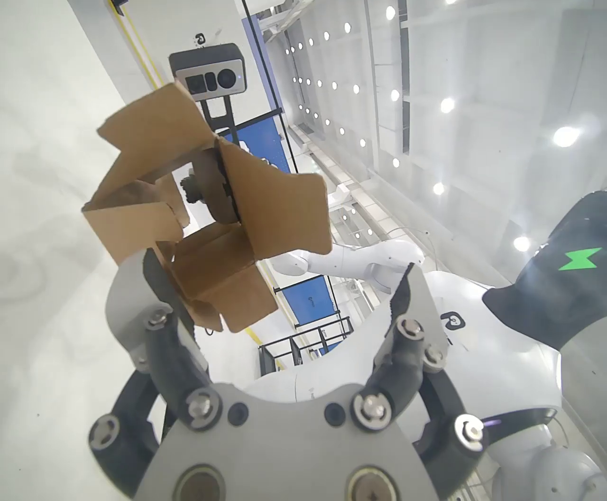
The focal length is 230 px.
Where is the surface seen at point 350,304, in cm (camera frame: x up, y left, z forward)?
(-120.4, -146.1, 546.9)

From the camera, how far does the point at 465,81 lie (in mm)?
2988

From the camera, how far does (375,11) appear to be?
3733 millimetres

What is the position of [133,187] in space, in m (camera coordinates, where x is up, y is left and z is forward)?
(0.035, 0.081, 0.115)

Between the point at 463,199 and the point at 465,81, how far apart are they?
1.82 m

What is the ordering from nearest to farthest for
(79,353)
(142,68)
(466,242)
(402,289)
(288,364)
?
1. (402,289)
2. (79,353)
3. (142,68)
4. (288,364)
5. (466,242)

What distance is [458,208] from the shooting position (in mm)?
4061

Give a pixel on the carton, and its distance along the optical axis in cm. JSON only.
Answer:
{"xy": [280, 209], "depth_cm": 11.1}

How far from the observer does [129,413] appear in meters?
0.07

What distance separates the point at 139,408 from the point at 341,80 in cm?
688.0

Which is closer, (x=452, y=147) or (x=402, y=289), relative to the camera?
(x=402, y=289)

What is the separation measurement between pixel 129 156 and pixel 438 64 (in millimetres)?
4839

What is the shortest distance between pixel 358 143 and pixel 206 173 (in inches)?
259.85

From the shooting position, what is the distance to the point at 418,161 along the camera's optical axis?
4.37 metres

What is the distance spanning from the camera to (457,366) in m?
0.32

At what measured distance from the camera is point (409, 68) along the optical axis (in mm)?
3717

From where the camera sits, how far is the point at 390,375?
0.07 metres

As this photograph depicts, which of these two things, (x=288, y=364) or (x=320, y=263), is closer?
(x=320, y=263)
